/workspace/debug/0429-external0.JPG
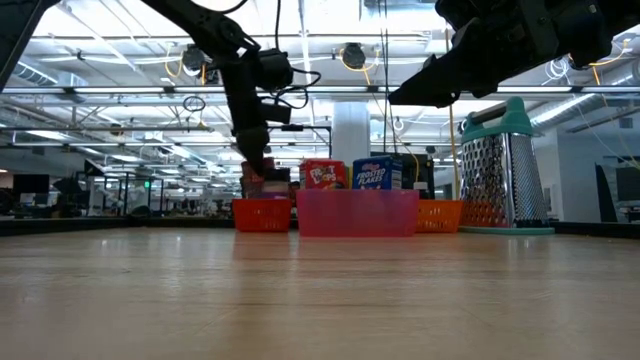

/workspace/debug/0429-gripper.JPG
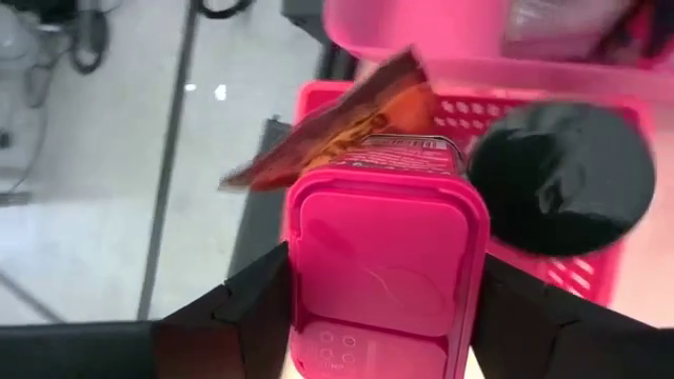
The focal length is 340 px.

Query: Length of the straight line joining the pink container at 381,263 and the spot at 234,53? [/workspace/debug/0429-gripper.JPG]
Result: 141.5 cm
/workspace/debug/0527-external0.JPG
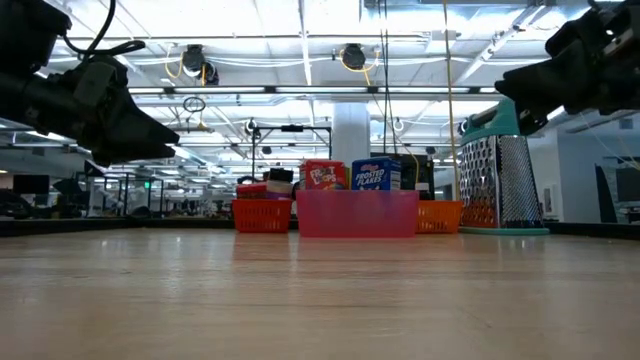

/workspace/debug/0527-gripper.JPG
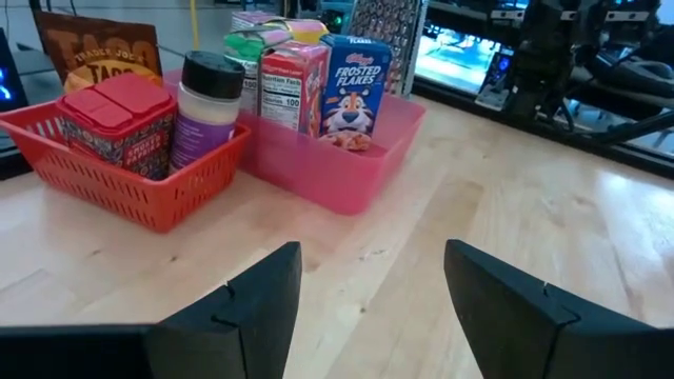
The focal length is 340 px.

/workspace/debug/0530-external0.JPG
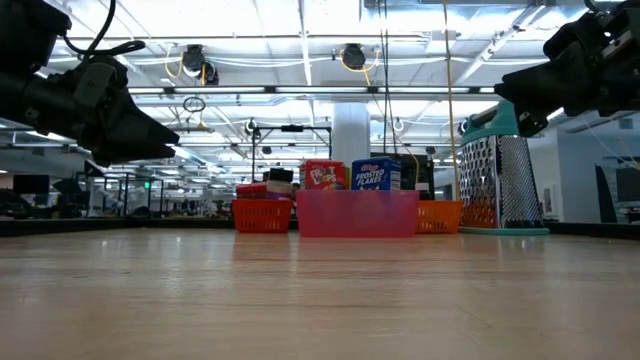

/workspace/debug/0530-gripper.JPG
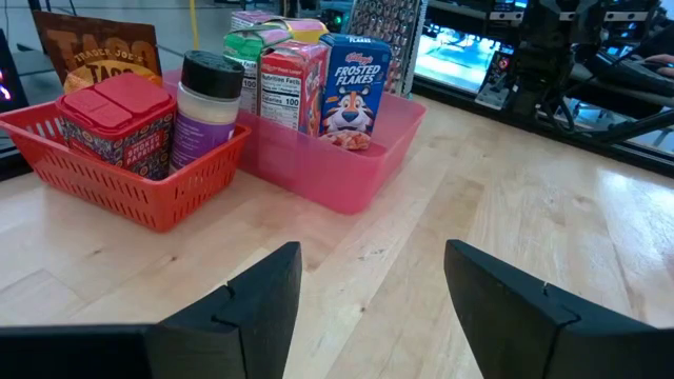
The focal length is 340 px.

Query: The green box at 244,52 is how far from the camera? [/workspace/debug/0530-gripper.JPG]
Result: 30.0 cm
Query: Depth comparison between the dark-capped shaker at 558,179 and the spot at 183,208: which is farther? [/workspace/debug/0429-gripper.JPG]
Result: the spot at 183,208
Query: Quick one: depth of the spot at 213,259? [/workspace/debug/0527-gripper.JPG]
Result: 24.7 cm
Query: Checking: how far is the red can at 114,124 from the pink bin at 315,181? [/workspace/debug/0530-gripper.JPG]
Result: 15.6 cm
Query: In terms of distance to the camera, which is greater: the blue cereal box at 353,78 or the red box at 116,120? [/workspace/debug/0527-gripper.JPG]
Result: the blue cereal box
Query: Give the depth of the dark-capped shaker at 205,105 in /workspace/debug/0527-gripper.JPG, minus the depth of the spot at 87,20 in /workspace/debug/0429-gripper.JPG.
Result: -139.8 cm
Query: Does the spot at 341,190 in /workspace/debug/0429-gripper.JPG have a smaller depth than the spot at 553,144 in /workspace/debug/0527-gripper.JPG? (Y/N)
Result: Y
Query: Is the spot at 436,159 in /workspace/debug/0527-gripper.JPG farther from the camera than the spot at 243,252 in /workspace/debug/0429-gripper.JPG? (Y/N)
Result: N
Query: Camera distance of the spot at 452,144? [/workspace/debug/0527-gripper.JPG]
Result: 52.1 cm
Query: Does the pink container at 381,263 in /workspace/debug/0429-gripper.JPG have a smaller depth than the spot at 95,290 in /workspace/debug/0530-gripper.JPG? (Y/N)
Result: Y
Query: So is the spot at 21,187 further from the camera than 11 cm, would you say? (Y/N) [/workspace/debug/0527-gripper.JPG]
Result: Y
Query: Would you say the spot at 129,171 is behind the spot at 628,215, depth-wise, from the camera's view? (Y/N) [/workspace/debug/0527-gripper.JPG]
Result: N
